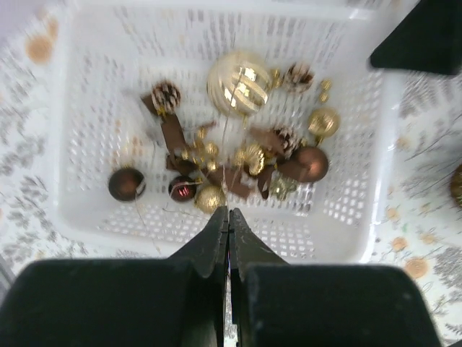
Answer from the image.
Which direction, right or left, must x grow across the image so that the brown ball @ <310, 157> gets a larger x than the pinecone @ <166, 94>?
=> right
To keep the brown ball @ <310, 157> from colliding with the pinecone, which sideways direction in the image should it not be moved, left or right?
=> left
